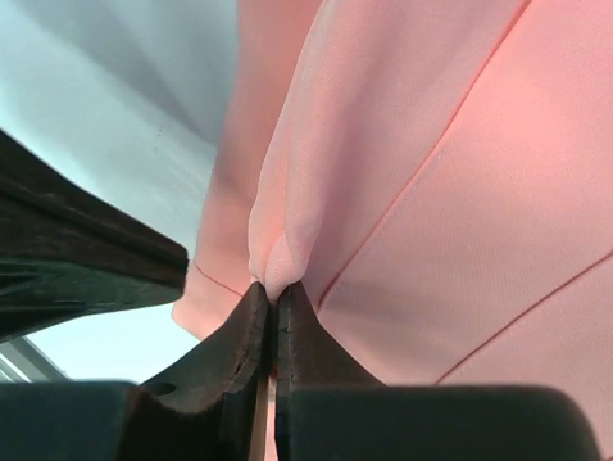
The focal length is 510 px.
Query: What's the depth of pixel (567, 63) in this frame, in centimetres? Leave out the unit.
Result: 11.3
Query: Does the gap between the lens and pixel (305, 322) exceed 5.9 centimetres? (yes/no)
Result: Yes.
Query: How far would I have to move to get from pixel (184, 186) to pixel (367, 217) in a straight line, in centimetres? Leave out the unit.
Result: 7.9
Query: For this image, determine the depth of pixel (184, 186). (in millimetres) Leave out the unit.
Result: 191
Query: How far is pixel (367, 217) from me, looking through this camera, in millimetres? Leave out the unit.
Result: 146
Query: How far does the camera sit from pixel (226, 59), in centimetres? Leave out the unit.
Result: 15.9
